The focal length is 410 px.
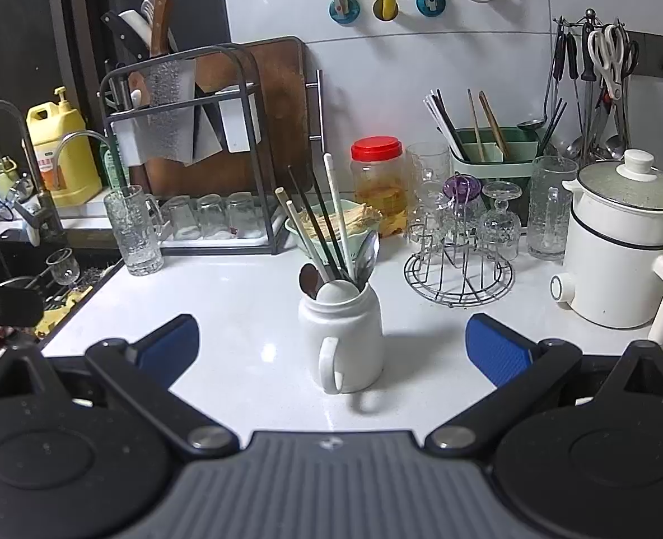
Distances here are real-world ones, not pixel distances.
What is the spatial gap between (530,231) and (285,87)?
502 mm

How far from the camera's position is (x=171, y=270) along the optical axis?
74.5 centimetres

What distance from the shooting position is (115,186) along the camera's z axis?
98.6 centimetres

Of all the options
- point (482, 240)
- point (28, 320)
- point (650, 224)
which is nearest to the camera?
point (28, 320)

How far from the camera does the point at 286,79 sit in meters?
0.702

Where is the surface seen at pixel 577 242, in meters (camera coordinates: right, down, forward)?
(0.314, -0.025, 0.463)

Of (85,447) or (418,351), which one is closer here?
(85,447)

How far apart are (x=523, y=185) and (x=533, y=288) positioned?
193mm

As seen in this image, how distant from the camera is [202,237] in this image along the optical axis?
803mm

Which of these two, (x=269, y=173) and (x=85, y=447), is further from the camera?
(x=269, y=173)

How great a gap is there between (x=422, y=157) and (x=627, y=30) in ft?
1.636

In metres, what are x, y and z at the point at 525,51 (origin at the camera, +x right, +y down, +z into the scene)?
(0.357, -0.384, 0.618)

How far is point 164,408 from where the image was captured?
65 millimetres

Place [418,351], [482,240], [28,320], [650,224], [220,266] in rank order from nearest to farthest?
1. [28,320]
2. [650,224]
3. [418,351]
4. [482,240]
5. [220,266]

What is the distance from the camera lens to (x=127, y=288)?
0.700 metres

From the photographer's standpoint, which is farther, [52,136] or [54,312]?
[52,136]

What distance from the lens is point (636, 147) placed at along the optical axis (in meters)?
0.649

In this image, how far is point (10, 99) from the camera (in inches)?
39.67

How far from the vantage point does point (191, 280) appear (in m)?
0.704

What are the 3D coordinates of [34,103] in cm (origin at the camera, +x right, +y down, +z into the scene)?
(-95.8, -49.5, 100.0)

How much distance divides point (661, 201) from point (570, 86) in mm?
346

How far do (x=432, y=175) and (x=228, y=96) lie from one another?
36.1 centimetres

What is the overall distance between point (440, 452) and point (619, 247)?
0.471 m
